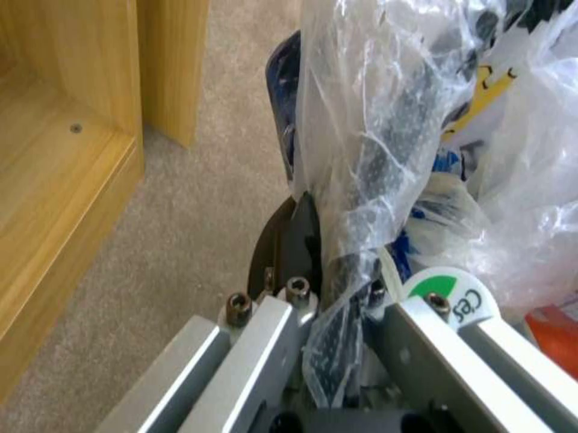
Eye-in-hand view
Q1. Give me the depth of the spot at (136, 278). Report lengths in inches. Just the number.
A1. 17.4

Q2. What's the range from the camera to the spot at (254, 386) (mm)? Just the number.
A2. 73

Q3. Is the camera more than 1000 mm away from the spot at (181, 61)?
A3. no

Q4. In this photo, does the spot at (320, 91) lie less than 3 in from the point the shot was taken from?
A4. no

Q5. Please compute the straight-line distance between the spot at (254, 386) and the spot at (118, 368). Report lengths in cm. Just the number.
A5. 40.4

